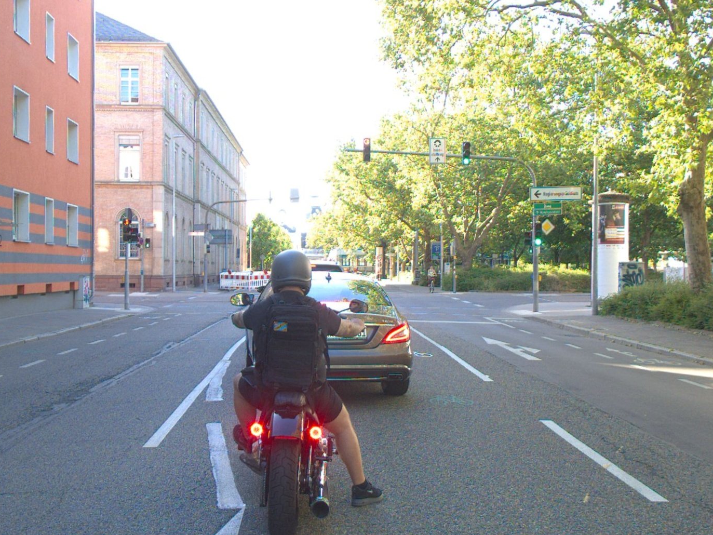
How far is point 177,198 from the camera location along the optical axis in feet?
174

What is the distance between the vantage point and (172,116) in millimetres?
50226

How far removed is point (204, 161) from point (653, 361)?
5264 cm

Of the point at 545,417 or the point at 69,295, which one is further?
the point at 69,295

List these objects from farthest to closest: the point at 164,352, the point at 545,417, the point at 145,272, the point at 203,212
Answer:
1. the point at 203,212
2. the point at 145,272
3. the point at 164,352
4. the point at 545,417

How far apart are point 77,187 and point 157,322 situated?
7.77m

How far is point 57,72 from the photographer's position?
26674 mm

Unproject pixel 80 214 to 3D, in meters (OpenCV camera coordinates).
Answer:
(-9.75, -1.77, 29.32)

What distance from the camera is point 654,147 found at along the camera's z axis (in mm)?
20878

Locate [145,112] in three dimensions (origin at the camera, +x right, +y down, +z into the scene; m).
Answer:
(-12.13, -8.49, 47.80)

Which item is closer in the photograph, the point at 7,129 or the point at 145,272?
the point at 7,129

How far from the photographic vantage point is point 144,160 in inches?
1883

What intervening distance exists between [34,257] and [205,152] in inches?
1587

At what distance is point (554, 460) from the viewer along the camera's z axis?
689cm

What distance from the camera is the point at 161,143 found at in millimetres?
47829

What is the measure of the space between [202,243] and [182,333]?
144 ft

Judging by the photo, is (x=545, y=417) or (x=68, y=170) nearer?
(x=545, y=417)

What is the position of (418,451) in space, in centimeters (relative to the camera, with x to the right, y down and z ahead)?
(52, 148, 709)

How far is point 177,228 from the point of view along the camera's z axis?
175ft

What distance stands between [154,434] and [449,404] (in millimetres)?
3446

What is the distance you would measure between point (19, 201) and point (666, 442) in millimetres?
21060

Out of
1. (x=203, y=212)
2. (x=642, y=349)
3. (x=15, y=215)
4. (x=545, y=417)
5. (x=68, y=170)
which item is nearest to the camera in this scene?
(x=545, y=417)

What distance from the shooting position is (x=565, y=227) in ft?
201
